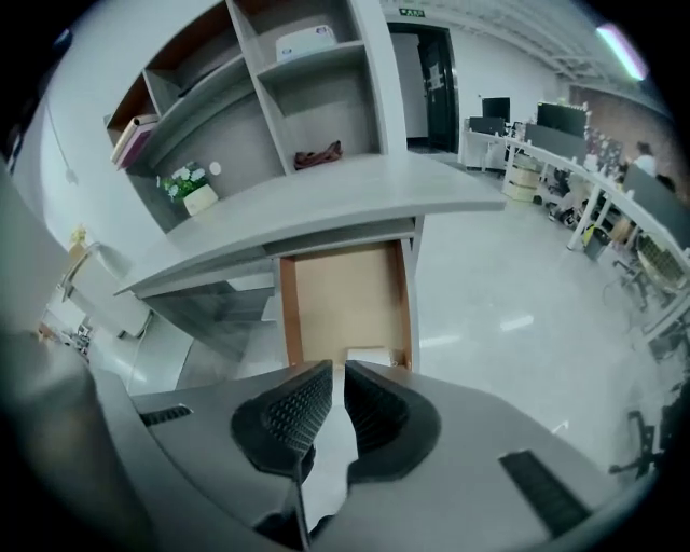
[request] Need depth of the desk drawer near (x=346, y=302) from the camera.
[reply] 256 millimeters or so.
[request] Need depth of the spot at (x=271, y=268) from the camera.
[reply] 235 millimeters or so.
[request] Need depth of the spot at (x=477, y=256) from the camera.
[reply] 921 millimeters or so.
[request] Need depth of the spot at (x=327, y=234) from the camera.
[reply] 195 millimeters or so.
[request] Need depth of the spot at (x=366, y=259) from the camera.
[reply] 256 millimeters or so.
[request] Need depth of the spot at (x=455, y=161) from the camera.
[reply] 2107 millimeters or so.
